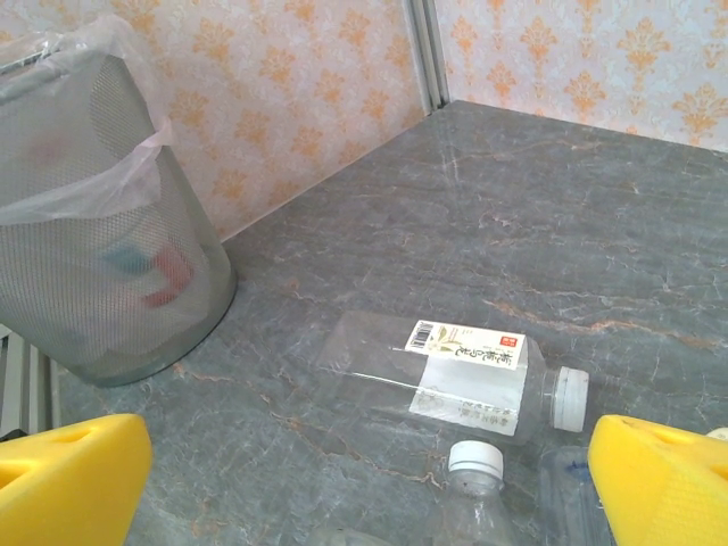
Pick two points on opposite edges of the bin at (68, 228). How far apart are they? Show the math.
Actual size ≈ 30.9 cm
Edges: (118, 57), (118, 385)
Size in pixels = 385 − 57 = 328 px
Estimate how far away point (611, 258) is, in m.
0.403
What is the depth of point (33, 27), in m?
0.487
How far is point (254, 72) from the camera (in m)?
0.633
